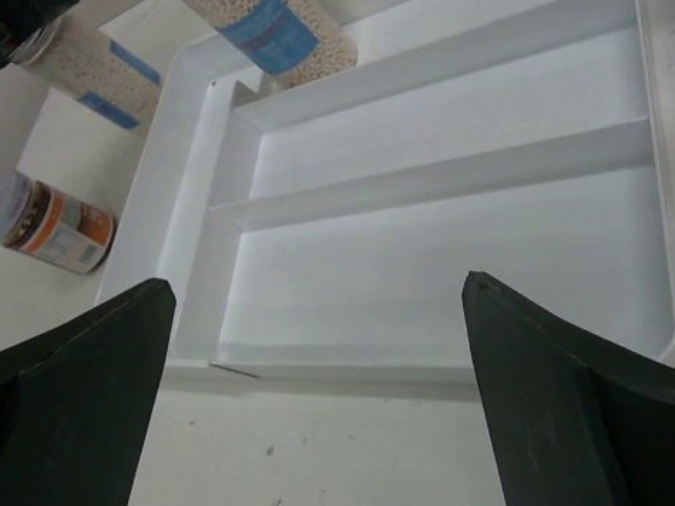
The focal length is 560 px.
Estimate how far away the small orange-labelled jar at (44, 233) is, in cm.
45.6
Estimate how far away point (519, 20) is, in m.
0.293
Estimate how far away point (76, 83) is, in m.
0.438
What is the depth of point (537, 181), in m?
0.277
